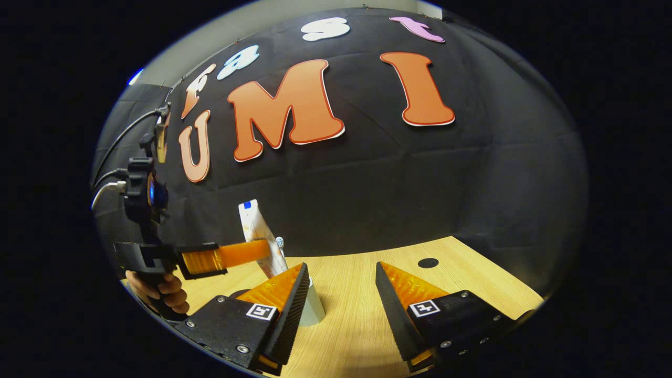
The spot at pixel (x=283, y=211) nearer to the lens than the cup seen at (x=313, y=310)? no
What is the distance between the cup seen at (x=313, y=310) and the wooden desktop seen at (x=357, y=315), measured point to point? Straight line: 0.085 m.
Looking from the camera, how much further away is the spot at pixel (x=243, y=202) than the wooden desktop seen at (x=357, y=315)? It's 0.313 m farther away.
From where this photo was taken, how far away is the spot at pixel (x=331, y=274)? That's 0.404 m.
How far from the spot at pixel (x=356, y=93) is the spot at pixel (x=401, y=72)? Roughly 0.167 m.
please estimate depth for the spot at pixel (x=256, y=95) Its depth is about 0.415 m.
